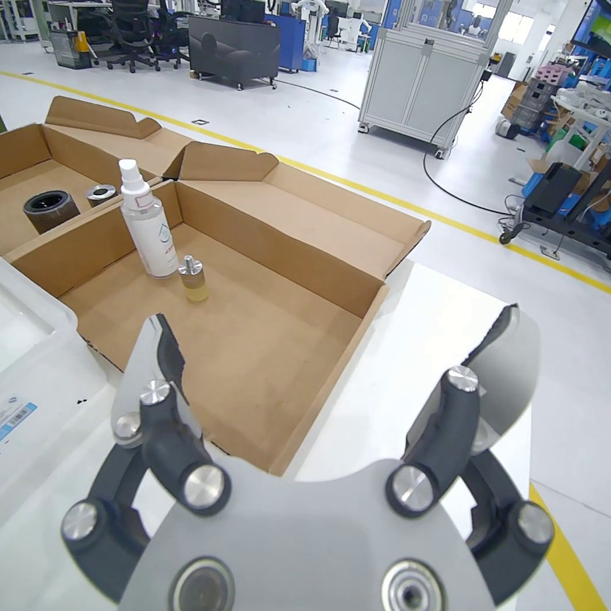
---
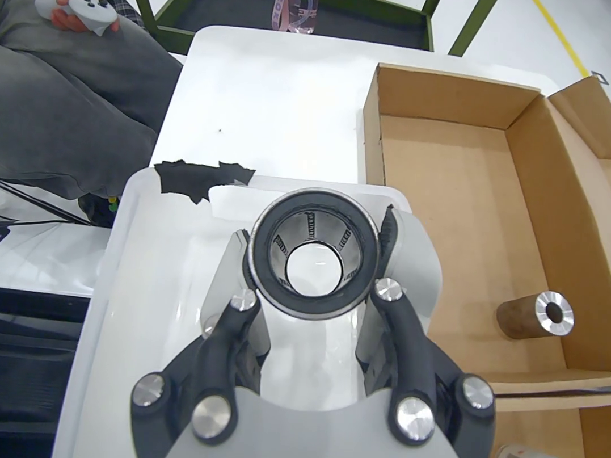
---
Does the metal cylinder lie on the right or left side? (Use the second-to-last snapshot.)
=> Left
